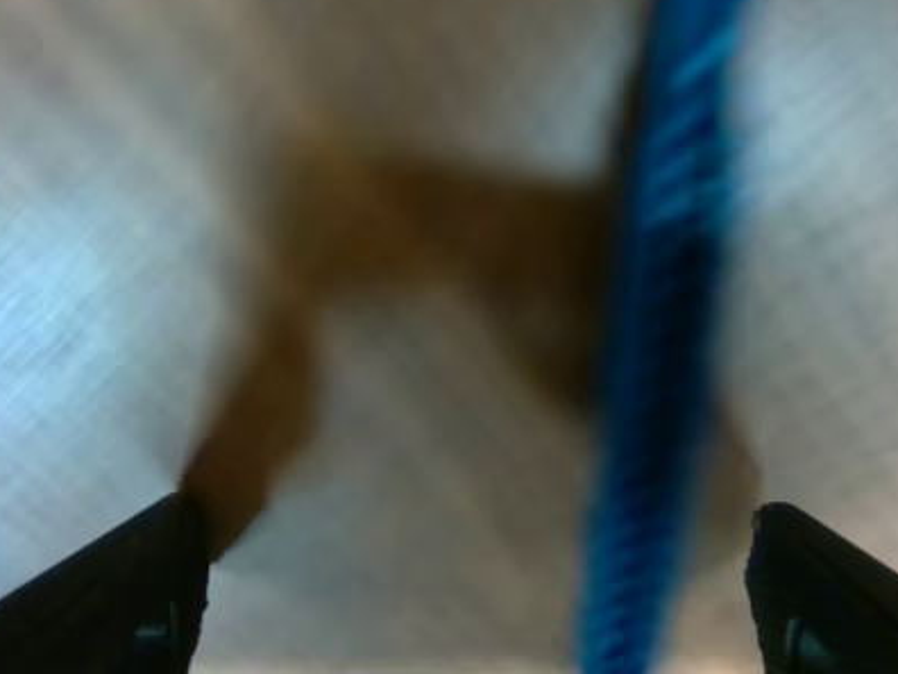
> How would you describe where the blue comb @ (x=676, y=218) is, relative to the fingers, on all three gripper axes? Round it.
Right: 2 cm, up: 4 cm, forward: 1 cm
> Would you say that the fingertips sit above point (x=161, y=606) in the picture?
Yes
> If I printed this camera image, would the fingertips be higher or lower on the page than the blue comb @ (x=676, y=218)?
Lower
